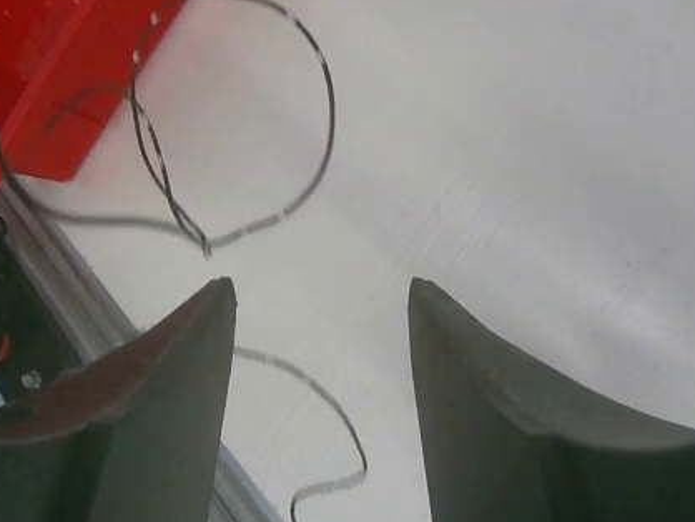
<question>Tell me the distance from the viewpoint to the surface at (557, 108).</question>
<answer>about 33 cm</answer>
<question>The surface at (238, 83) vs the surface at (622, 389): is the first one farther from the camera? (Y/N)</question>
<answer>Y</answer>
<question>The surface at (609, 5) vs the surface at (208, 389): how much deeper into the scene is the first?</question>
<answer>about 21 cm</answer>
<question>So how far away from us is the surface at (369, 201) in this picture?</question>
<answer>about 37 cm</answer>
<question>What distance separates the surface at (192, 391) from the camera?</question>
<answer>about 11 cm</answer>
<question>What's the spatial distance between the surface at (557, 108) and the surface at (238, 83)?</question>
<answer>about 21 cm</answer>
